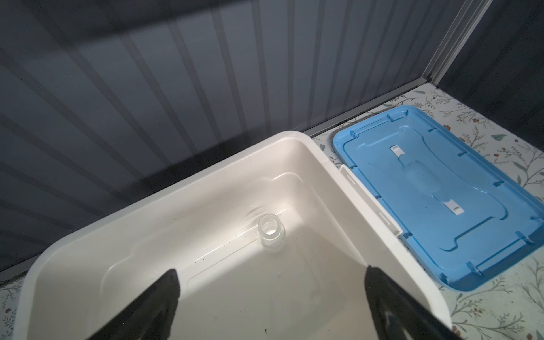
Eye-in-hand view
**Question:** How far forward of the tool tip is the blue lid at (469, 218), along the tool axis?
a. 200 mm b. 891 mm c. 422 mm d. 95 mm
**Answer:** a

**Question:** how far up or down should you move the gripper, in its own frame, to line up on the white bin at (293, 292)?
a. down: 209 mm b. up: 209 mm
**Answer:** a

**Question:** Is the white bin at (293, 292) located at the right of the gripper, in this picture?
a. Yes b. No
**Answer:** a

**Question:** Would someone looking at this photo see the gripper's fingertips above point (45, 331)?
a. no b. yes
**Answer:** b

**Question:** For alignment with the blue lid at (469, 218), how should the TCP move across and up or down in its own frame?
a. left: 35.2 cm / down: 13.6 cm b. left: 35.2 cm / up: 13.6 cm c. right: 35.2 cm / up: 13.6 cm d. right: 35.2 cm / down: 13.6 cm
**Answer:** d

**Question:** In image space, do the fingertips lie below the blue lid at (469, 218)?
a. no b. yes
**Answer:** b

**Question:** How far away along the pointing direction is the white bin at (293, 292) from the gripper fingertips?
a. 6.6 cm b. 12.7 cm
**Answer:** b

